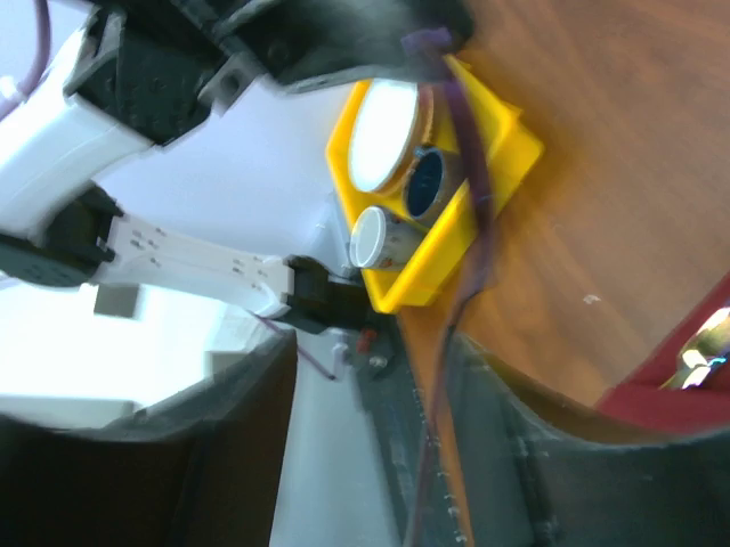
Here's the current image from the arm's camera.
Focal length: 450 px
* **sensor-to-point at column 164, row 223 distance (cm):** 81
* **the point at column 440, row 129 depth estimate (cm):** 57
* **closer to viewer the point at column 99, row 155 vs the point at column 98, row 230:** point at column 99, row 155
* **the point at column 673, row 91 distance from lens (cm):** 32
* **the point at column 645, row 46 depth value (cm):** 34
